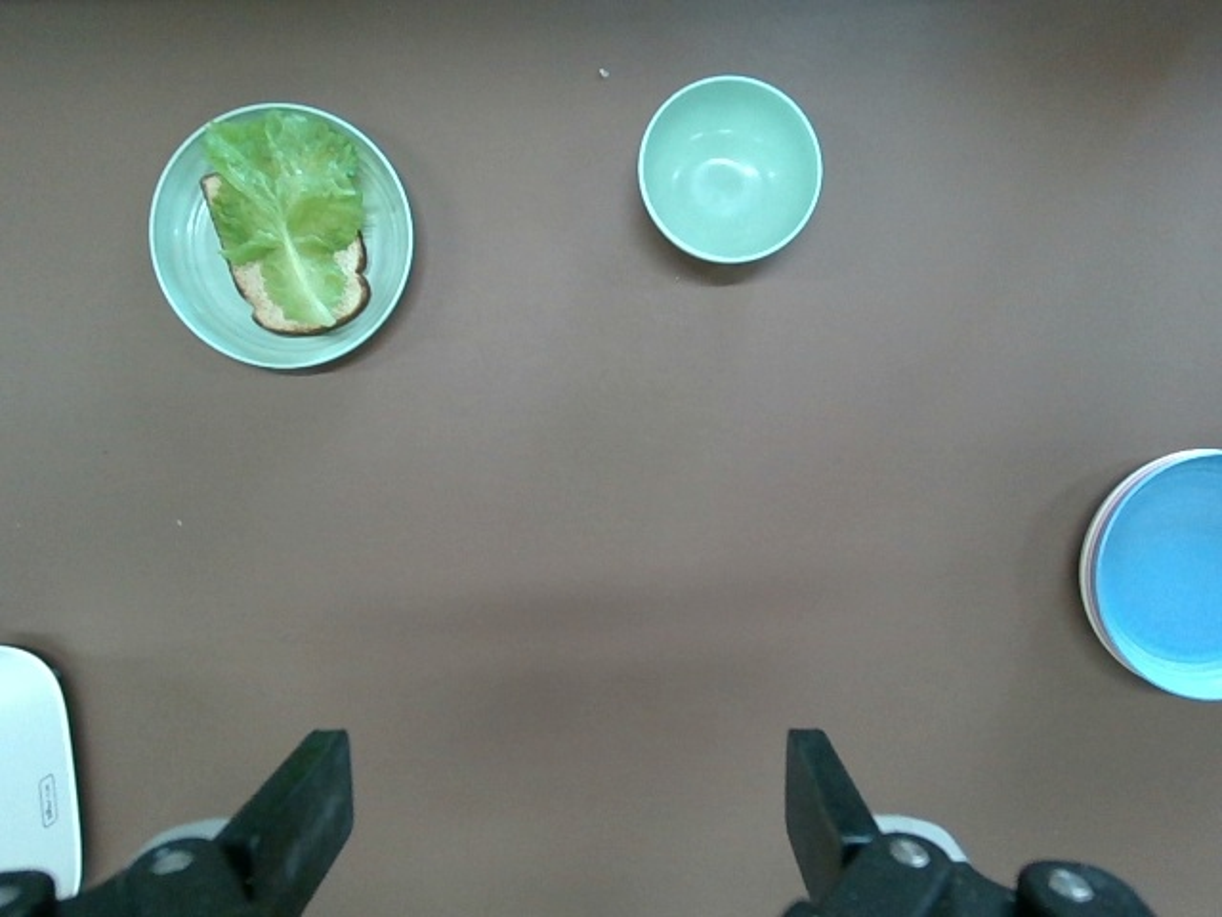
Input: How wide is the mint bowl at (x=730, y=167) from the gripper's point of view in centimetres? No need to be exact. Write numbers in words.
Output: thirteen centimetres
Input: dist the lettuce plate at (x=281, y=234) to the mint bowl at (x=730, y=167) in centimetres? No need to be exact. Write numbers in words.
Output: thirty-five centimetres
